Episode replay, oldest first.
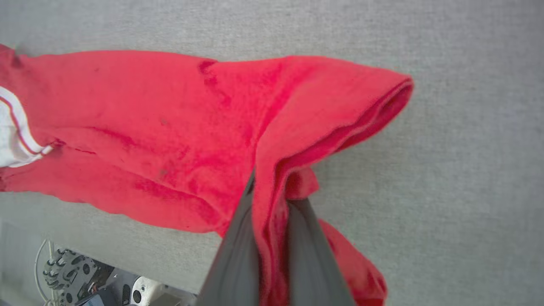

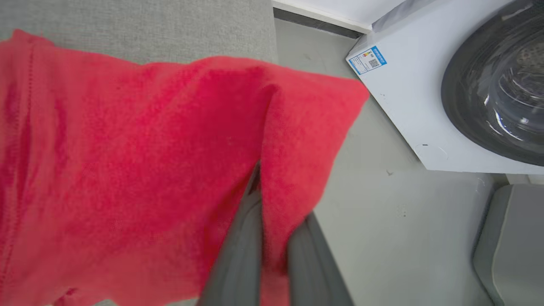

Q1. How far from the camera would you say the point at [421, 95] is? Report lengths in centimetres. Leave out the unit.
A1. 60.6

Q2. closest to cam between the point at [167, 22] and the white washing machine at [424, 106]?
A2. point at [167, 22]

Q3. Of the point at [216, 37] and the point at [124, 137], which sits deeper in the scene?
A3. point at [216, 37]

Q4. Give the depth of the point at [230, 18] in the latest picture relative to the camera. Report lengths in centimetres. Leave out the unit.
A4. 19.7

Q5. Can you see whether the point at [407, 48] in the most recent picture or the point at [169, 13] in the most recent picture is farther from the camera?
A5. point at [407, 48] in the most recent picture

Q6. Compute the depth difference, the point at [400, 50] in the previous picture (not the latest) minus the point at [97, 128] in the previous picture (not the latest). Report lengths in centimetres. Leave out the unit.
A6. -5.4

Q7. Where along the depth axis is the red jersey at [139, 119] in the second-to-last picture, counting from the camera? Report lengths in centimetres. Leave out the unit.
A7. 17.6

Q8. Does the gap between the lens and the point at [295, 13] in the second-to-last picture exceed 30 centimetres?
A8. No.

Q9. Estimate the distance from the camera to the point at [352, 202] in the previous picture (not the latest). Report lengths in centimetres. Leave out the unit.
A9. 14.1

